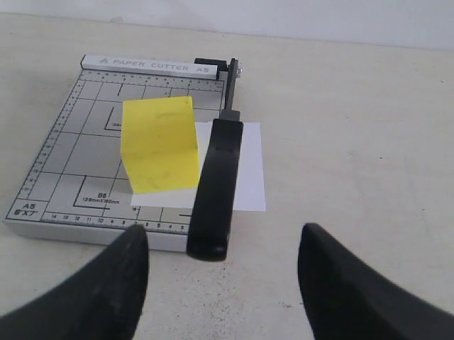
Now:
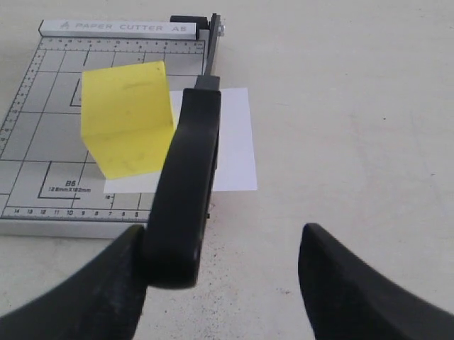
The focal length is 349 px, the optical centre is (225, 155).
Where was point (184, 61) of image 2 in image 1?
[205, 97]
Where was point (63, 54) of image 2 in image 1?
[100, 85]
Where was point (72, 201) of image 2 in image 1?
[103, 211]
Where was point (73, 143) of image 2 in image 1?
[106, 161]
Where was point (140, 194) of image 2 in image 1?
[162, 208]
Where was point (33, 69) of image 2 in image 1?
[74, 96]
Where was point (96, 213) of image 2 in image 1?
[123, 222]
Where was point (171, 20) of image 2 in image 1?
[195, 61]
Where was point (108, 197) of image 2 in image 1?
[134, 209]
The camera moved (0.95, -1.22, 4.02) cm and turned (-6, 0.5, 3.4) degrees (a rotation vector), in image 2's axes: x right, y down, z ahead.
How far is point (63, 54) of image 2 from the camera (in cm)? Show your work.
Match in image 1: (100, 85)
Lens distortion: small
Corrected for the turn = (100, 85) rotated by (6, -0.5, -3.4) degrees = (88, 54)
Disparity in x = 88 - 63 = 25 px
Pixels from centre = 88 - 225 = -137 px
Depth = (focal length × move right - pixels from centre × move ahead) / disparity = (349 × 0.95 - (-137) × 4.02) / 25 = (331.55 - (-550.74)) / 25 = 882.29 / 25 = 35.3 cm
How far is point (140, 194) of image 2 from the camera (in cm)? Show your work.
Match in image 1: (162, 208)
Lens distortion: small
Corrected for the turn = (162, 208) rotated by (6, -0.5, -3.4) degrees = (162, 175)
Disparity in x = 162 - 140 = 22 px
Pixels from centre = 162 - 225 = -63 px
Depth = (focal length × move right - pixels from centre × move ahead) / disparity = (349 × 0.95 - (-63) × 4.02) / 22 = (331.55 - (-253.26)) / 22 = 584.81 / 22 = 26.6 cm
